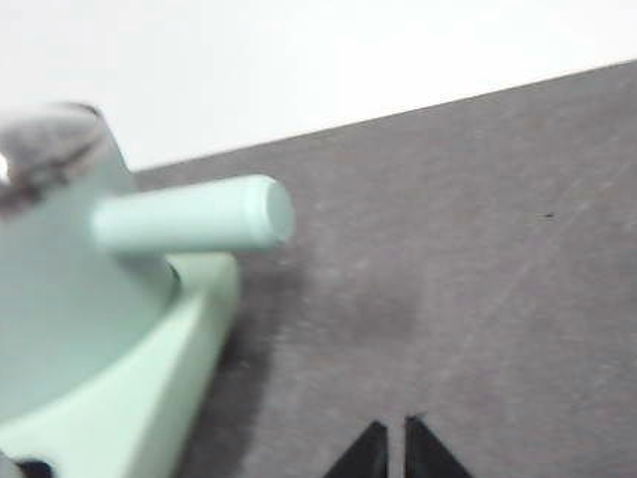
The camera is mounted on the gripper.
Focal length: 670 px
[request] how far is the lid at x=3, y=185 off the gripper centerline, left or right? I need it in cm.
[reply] Estimate: 15.4 centimeters left.
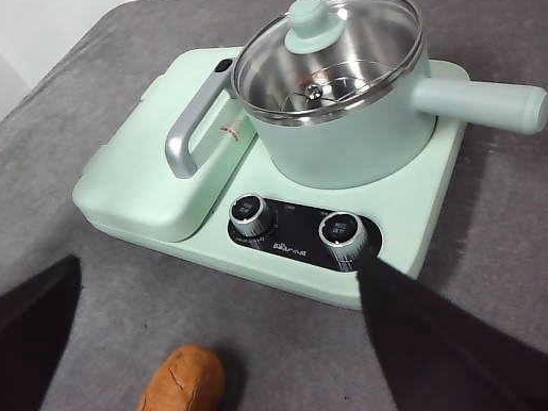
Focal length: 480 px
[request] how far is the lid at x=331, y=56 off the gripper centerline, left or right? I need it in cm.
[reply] Estimate: 9.3 centimeters right.
